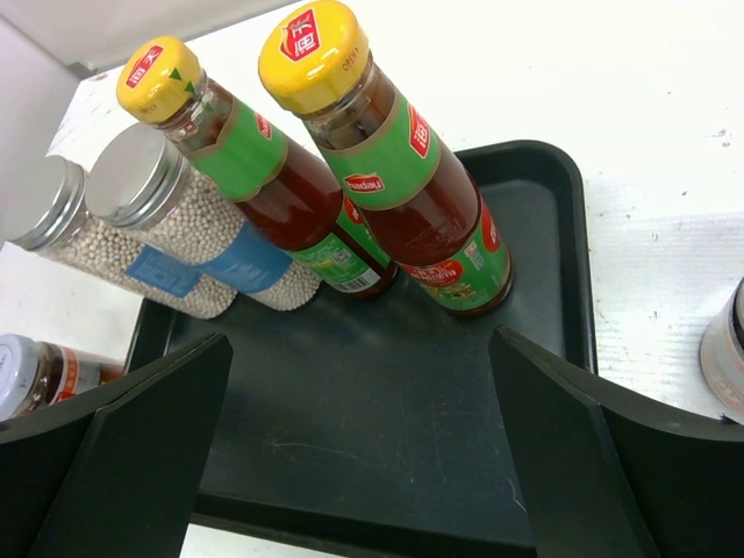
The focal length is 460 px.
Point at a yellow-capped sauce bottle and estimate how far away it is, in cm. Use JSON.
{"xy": [416, 198], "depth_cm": 17.3}
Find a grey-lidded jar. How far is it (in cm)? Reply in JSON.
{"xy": [48, 221], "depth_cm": 24.9}
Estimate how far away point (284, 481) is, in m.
0.29
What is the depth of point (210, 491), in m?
0.31
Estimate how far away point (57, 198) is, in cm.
24.9
